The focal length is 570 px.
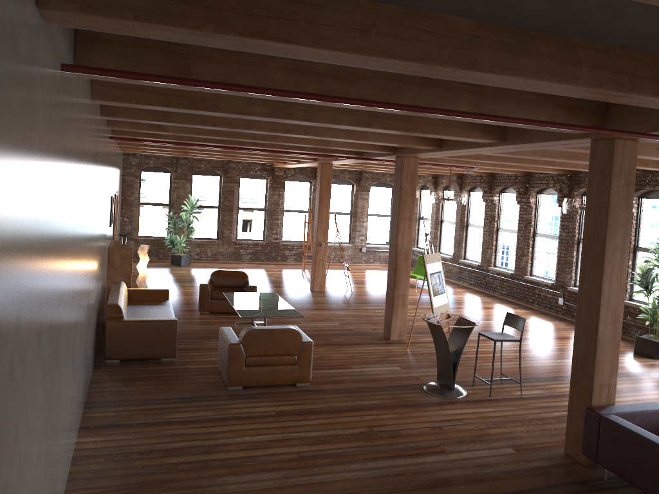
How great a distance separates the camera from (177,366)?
7502mm

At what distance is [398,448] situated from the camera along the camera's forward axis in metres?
5.50

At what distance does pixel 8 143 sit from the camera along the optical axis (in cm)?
199

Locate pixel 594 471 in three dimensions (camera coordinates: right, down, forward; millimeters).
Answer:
(2448, 2323, 5270)

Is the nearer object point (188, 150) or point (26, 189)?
point (26, 189)

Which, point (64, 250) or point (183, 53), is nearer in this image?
point (64, 250)

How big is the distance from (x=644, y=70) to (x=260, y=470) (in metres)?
4.20

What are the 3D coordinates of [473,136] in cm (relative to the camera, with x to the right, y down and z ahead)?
(163, -95, 642)

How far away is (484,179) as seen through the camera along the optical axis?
1510cm

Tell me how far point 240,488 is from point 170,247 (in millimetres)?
13376

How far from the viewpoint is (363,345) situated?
9159 millimetres

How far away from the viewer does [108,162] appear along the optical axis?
8.67 meters

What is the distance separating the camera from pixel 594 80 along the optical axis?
10.8 feet

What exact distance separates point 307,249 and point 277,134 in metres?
11.5

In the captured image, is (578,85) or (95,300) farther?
(95,300)

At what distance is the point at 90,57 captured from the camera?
3.78 meters

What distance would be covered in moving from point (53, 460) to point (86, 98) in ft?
9.18

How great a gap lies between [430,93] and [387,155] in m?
5.08

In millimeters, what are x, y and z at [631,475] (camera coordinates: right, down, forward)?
(2514, 2117, 4743)

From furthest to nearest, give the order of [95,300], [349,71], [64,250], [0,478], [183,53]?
[95,300] → [349,71] → [183,53] → [64,250] → [0,478]

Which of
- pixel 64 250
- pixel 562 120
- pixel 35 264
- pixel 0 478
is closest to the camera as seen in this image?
pixel 0 478

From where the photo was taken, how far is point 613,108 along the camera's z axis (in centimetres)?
508

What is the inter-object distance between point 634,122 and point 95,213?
551cm
